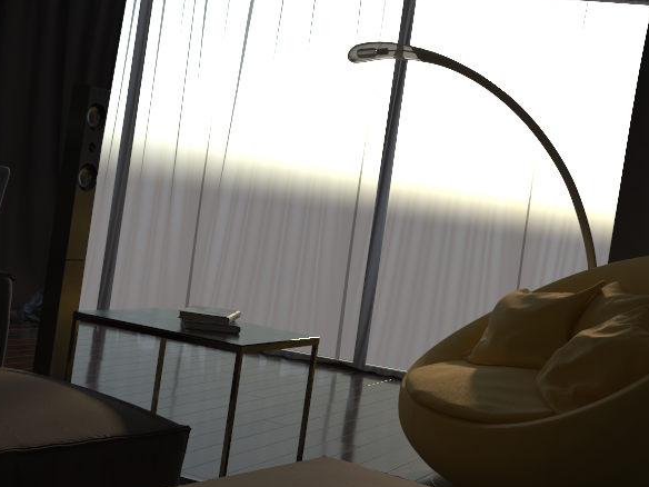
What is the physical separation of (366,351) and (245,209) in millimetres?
1254

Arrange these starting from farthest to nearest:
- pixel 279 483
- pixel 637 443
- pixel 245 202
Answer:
1. pixel 245 202
2. pixel 637 443
3. pixel 279 483

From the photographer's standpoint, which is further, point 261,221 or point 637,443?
point 261,221

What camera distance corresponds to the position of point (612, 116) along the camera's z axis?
5.54 meters

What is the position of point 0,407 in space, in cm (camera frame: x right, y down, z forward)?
(-72, 37, 231)

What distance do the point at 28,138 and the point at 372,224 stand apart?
8.32 feet

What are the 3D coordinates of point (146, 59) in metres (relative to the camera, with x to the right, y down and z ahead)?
(-1.19, -1.25, 6.80)

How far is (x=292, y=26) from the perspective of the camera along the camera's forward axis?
21.1ft

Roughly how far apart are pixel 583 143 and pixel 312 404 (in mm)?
2206

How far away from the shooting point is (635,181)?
17.0 ft

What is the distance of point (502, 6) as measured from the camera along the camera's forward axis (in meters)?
5.84

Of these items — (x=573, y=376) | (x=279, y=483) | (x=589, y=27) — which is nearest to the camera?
(x=279, y=483)

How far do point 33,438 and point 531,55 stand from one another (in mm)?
4325

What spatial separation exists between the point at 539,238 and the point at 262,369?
1.81 metres

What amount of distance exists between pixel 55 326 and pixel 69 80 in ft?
12.4

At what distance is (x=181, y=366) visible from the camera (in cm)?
561

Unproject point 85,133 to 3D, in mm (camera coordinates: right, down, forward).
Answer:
(-781, -362, 3348)

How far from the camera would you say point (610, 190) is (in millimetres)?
5593

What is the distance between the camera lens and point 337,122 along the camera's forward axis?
621 cm

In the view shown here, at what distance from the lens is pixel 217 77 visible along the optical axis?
659cm

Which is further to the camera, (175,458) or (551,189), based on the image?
(551,189)

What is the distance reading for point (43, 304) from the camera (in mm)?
3390

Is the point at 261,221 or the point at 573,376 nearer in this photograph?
the point at 573,376
